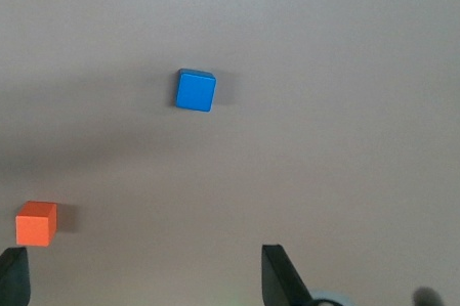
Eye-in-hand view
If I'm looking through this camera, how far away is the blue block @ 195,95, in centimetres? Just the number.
55.8
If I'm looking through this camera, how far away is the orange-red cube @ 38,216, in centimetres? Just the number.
60.5
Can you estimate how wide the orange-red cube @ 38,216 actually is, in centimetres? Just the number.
6.0
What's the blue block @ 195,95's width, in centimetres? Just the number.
5.3
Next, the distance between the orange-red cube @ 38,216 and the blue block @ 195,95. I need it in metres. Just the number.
0.303
